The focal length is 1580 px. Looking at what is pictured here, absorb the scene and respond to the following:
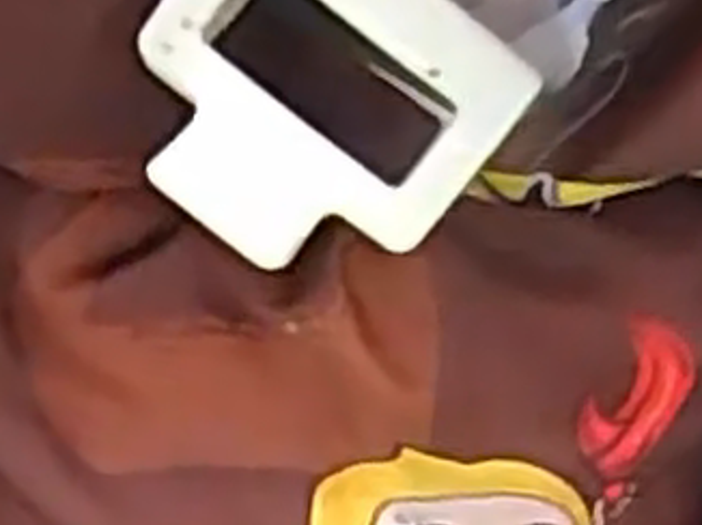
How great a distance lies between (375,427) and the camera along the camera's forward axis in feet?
0.955

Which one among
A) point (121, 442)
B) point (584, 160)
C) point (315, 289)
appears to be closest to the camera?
point (584, 160)

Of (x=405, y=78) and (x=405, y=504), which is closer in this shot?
(x=405, y=78)

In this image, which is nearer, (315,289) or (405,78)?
(405,78)

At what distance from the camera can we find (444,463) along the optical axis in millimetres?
296

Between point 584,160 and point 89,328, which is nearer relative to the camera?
point 584,160

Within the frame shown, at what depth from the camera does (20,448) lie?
0.327m

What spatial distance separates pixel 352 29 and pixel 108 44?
37 millimetres

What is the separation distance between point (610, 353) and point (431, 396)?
3.8cm

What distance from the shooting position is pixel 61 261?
30.0cm

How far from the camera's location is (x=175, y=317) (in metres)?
0.285

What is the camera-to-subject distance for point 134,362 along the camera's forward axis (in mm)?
300

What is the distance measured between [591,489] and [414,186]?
10.7cm

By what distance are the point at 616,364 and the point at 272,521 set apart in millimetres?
77

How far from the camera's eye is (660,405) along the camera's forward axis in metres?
0.306

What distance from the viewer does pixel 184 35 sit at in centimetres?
22.6

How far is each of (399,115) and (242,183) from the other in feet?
0.083

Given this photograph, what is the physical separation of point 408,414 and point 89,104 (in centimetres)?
8.5

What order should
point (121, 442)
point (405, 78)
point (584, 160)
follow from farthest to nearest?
point (121, 442) > point (584, 160) > point (405, 78)

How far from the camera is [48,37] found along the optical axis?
233 millimetres

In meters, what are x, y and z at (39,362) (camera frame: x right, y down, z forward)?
(-0.059, 0.019, 0.310)

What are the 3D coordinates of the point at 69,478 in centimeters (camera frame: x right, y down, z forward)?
(-5.6, 4.4, 32.4)

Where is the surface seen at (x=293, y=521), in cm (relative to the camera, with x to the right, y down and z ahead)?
(-1.1, 5.2, 32.1)
